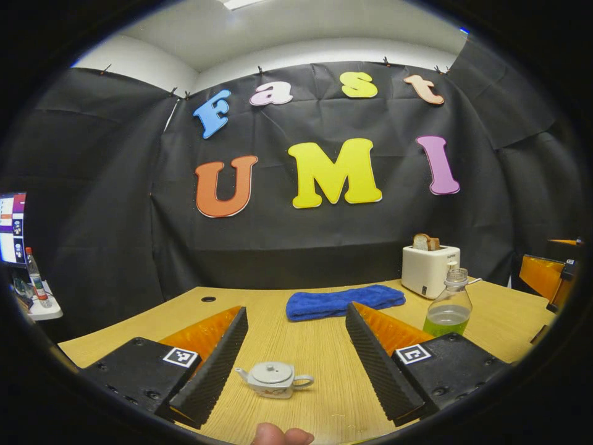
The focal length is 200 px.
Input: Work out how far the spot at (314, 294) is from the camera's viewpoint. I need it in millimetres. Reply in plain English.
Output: The estimated depth of the spot at (314, 294) from the camera is 542mm.
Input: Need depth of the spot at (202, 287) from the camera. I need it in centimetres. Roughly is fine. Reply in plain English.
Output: The camera sees the spot at (202, 287) at a depth of 76cm.
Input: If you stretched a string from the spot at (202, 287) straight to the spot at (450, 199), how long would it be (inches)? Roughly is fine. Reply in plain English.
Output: A straight line from the spot at (202, 287) to the spot at (450, 199) would be 44in long.
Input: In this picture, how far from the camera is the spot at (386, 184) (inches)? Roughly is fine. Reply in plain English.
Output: Looking through the camera, the spot at (386, 184) is about 26in away.
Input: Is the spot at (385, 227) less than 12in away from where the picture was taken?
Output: no
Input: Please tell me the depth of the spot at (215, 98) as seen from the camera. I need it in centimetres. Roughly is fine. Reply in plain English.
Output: From the lens, the spot at (215, 98) is about 84cm away.
